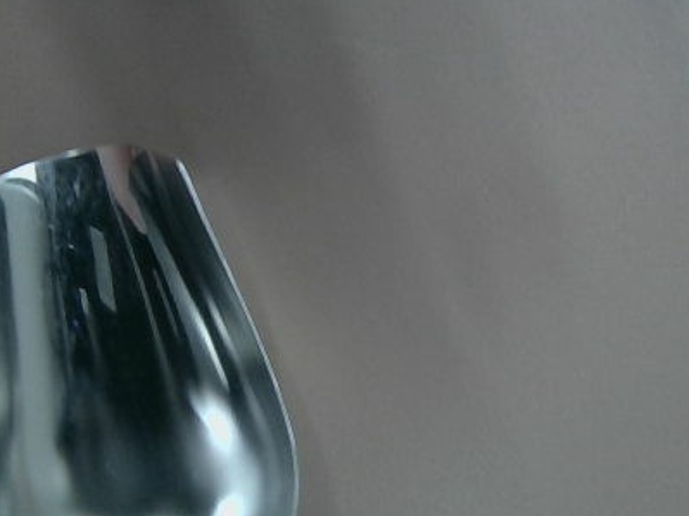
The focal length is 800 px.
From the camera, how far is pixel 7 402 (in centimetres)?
22.3

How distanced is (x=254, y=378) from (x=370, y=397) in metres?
0.042

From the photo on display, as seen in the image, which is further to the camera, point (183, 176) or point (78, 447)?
point (183, 176)

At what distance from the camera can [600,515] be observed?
258mm

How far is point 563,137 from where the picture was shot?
251 mm

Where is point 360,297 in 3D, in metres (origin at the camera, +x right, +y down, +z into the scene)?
(0.005, 0.013, 0.255)

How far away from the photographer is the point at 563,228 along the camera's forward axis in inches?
9.93

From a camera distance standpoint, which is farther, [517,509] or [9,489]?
[517,509]

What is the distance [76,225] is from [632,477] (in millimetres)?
190

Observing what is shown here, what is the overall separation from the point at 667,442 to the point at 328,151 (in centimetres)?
14.6

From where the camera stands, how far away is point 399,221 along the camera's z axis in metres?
0.253

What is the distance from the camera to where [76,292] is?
8.82 inches

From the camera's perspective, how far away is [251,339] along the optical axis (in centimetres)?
24.0

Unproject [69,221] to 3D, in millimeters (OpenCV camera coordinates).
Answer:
(-75, -10, 225)

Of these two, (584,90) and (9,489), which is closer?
(9,489)

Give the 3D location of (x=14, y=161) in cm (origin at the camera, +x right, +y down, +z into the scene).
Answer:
(-10.2, -3.0, 25.5)

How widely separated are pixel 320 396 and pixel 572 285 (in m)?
0.089

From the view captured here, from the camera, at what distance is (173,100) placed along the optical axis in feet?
0.830

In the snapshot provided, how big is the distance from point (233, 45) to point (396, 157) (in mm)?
61

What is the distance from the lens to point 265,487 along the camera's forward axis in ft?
0.759

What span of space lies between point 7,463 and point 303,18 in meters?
0.155
